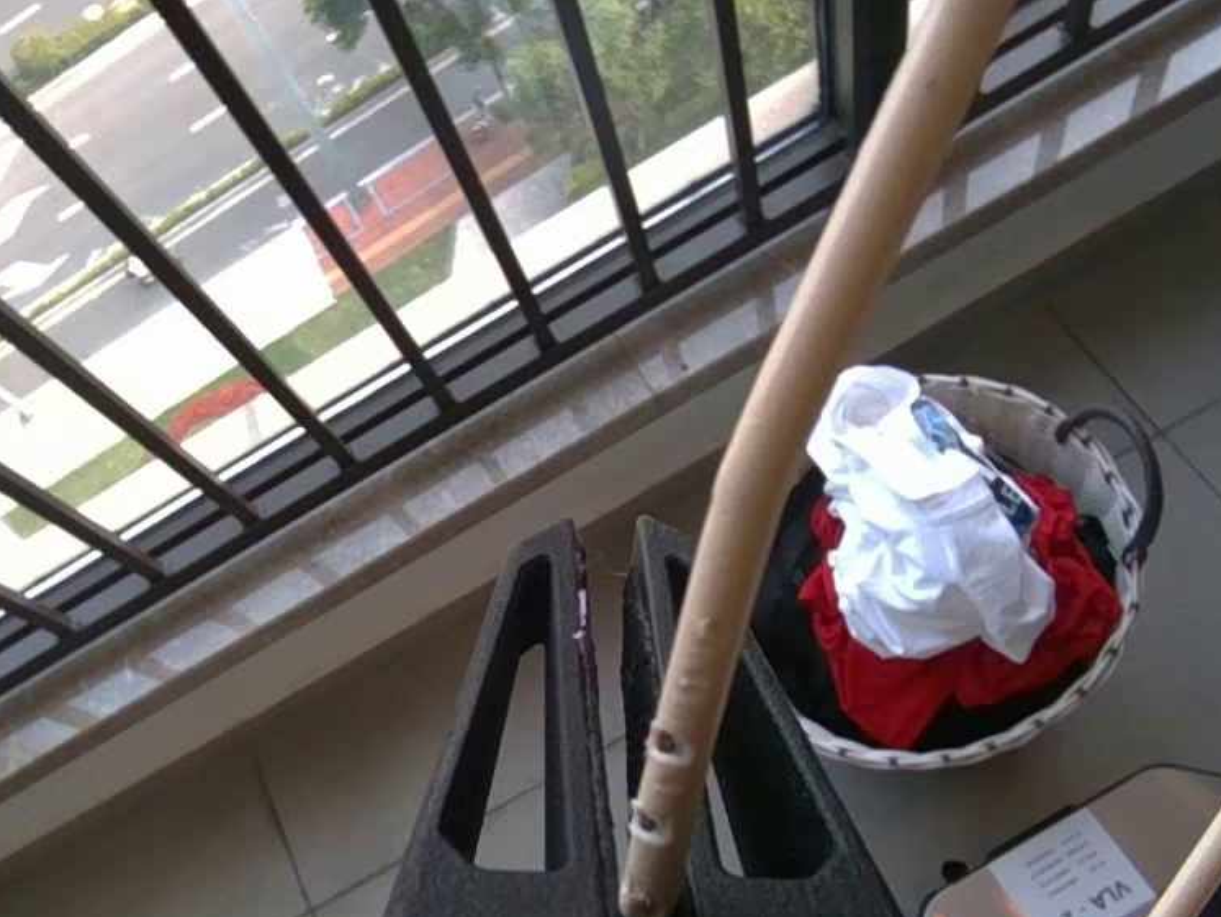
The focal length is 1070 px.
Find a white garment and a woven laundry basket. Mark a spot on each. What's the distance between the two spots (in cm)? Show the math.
White garment: at (940, 580), depth ≈ 84.7 cm
Woven laundry basket: at (1041, 441), depth ≈ 99.0 cm
Gap across the image ≈ 20.3 cm
Depth gap = 99.0 - 84.7 = 14.3 cm
Distance = sqrt(gap across the image^2 + depth gap^2) = sqrt(20.3^2 + 14.3^2) = 24.8 cm
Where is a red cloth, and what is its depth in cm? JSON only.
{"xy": [889, 690], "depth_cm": 97.5}
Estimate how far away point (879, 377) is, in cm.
96.6
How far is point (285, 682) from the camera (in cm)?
139.8
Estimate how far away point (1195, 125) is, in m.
1.20
